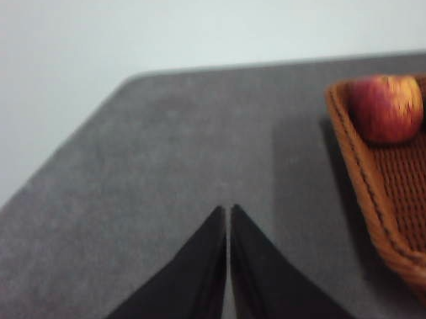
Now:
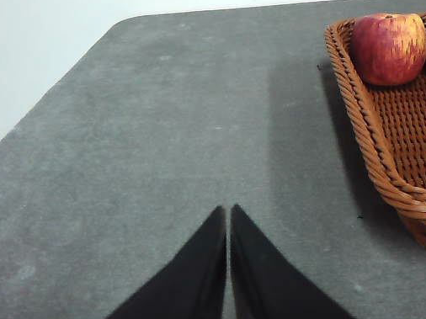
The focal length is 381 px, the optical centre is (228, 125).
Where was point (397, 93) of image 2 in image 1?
[397, 150]
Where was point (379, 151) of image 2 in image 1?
[379, 213]
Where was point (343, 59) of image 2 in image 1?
[342, 119]
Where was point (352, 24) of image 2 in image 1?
[350, 85]
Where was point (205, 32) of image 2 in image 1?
[211, 88]
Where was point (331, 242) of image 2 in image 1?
hidden
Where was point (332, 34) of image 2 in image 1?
[331, 94]
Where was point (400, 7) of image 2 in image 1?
[396, 65]
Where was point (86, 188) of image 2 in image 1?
[93, 246]
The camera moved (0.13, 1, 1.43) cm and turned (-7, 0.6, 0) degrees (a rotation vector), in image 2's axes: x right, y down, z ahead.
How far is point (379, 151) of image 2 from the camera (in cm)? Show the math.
Same point in image 1: (379, 213)
Lens distortion: small
Without the rotation = (379, 213) rotated by (7, -0.6, 0) degrees = (371, 165)
Disparity in y = 165 - 151 = 14 px
Pixels from centre = 165 - 125 = 40 px
Depth = (focal length × move down - pixels from centre × move ahead) / disparity = (381 × 1 - 40 × 1.43) / 14 = (381 - 57.2) / 14 = 323.8 / 14 = 23.1 cm
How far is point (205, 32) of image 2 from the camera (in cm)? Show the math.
Same point in image 1: (211, 88)
Lens distortion: small
Without the rotation = (211, 88) rotated by (7, -0.6, 0) degrees = (207, 40)
Disparity in y = 40 - 32 = 8 px, too small to triangulate
Depth ≈ 62.8 cm
